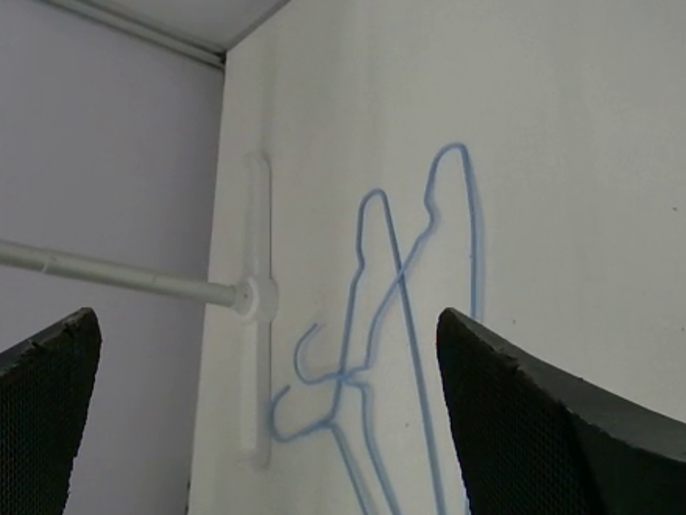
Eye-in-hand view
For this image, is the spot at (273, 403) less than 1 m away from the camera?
Yes.

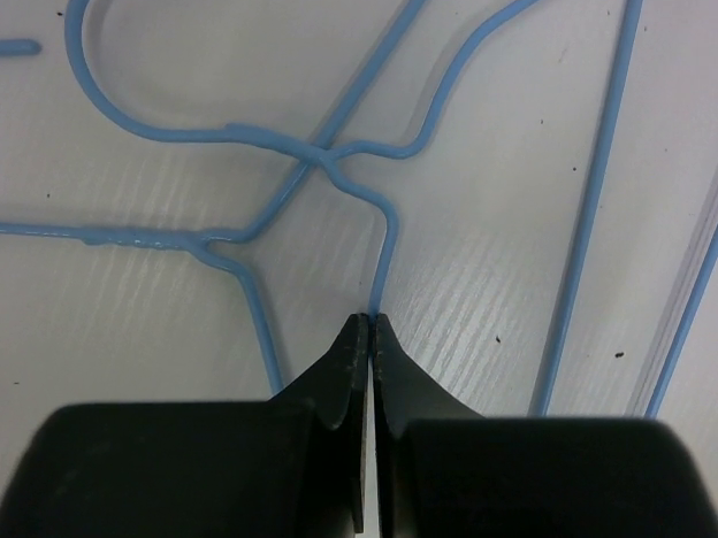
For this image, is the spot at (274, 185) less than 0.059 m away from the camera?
No.

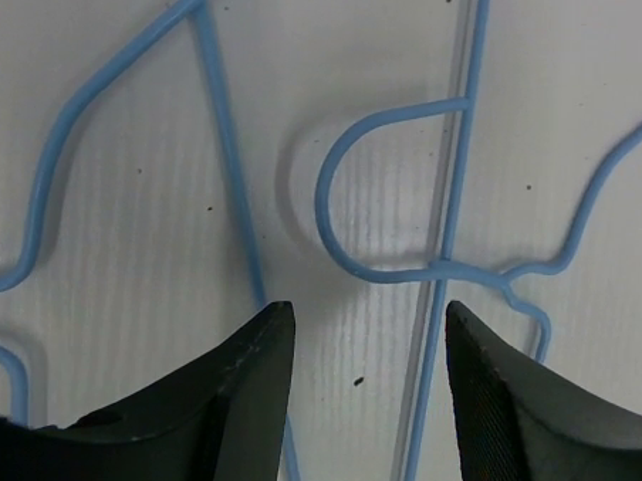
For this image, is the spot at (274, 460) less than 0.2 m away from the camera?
Yes.

